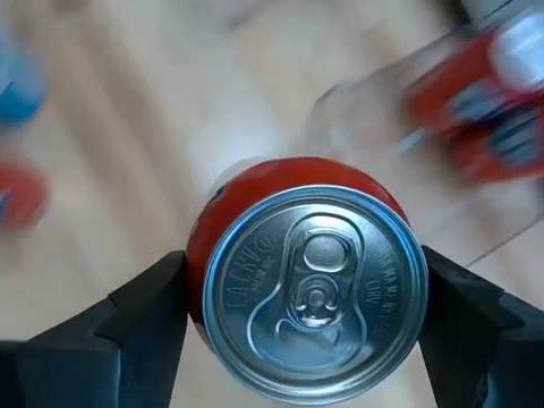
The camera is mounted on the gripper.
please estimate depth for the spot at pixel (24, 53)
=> About 32.3 cm.
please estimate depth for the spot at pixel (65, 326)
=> About 6.1 cm.
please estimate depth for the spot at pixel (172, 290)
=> About 8.5 cm.
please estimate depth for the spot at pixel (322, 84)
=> About 37.6 cm.
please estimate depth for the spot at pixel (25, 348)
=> About 3.9 cm.
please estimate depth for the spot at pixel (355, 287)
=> About 8.7 cm.
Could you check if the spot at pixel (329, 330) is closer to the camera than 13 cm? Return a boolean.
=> True
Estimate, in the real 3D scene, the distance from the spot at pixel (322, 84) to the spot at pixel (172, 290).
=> About 33.2 cm.
